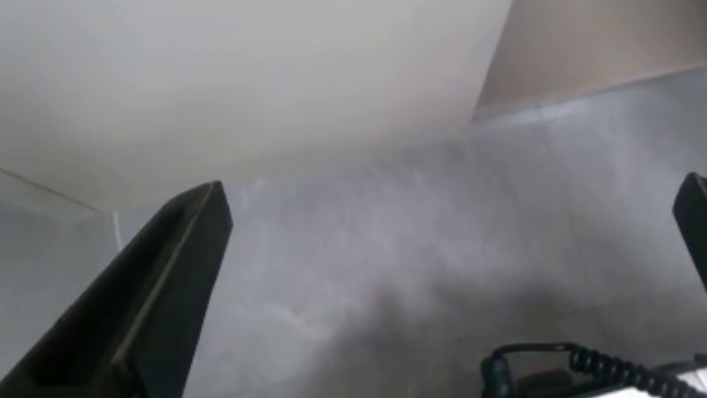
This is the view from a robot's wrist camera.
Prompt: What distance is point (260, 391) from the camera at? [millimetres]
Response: about 705 millimetres

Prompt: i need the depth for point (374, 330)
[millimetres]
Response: about 711 millimetres

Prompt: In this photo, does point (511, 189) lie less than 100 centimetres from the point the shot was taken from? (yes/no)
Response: yes

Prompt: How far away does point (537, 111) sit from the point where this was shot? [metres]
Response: about 0.755 metres

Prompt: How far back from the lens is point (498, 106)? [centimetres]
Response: about 61.7 centimetres

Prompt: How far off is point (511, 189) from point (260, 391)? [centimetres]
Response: about 38.5 centimetres

